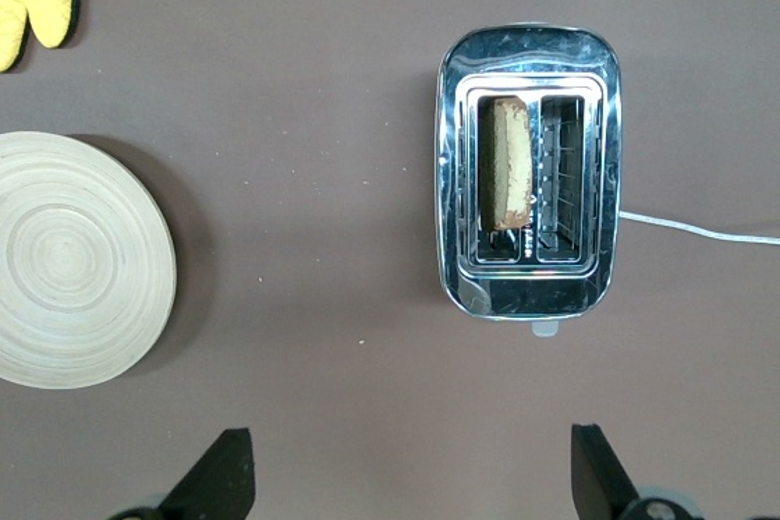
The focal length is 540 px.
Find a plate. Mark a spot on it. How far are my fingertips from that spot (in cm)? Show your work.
Where the fingertips would meet: pixel (413, 435), depth ≈ 16.4 cm
Plate: pixel (88, 261), depth ≈ 63.9 cm
Forward = object depth − fingertip depth = 63.9 − 16.4 = 47.5 cm
Right of the fingertips ≈ -42.1 cm
Down from the fingertips ≈ -3.3 cm
Distance = √(forward² + right² + down²) = √(47.5² + (-42.1)² + (-3.3)²) = 63.6 cm
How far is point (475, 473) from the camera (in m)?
0.693
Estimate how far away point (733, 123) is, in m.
0.615
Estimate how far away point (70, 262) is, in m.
0.641
